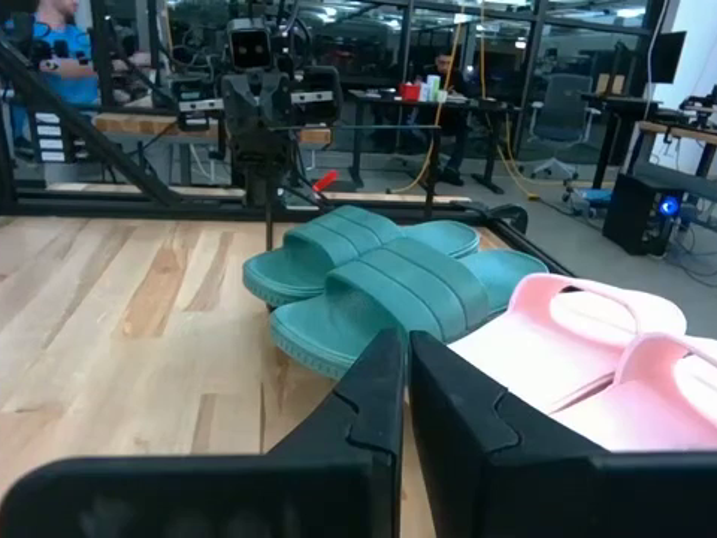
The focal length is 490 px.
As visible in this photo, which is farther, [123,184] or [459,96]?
[459,96]

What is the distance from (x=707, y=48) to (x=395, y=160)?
2.58 meters

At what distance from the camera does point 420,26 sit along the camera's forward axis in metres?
4.16

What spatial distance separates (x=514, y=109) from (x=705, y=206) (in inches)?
72.22

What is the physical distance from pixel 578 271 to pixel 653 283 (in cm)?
41.1

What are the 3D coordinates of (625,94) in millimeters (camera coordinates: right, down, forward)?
(2134, -1394, 3809)

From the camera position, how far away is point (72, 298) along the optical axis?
0.49 metres

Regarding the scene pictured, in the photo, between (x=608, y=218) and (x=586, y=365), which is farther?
(x=608, y=218)

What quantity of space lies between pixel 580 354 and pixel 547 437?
0.33 meters

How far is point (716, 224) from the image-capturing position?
118.33 inches

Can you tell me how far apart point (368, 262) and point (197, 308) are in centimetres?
20.4

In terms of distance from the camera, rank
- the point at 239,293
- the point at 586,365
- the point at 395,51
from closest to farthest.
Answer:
the point at 586,365, the point at 239,293, the point at 395,51

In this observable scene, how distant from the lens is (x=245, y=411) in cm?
35.5

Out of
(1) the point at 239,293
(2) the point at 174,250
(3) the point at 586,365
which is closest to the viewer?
(3) the point at 586,365

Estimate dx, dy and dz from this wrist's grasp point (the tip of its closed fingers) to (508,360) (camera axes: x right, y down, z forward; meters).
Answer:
(0.093, 0.047, 0.233)

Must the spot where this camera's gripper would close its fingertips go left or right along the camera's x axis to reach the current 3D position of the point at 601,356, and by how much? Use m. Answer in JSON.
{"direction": "right", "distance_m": 0.166}

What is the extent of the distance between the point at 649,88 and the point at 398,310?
13.254 ft

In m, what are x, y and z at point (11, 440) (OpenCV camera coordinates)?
(-0.222, 0.109, 0.313)

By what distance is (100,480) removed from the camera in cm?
3.6

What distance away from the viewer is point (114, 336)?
1.412 ft

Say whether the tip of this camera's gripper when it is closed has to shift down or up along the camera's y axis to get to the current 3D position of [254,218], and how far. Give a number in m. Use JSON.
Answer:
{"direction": "up", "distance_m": 0.094}

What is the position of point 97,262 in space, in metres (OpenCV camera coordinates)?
(-0.302, -0.008, 0.567)

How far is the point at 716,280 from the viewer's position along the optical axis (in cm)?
285.8

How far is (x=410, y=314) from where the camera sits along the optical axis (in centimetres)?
33.8

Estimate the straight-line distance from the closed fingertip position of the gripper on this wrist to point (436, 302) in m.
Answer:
0.24

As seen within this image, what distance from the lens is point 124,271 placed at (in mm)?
552

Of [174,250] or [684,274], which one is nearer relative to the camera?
[174,250]
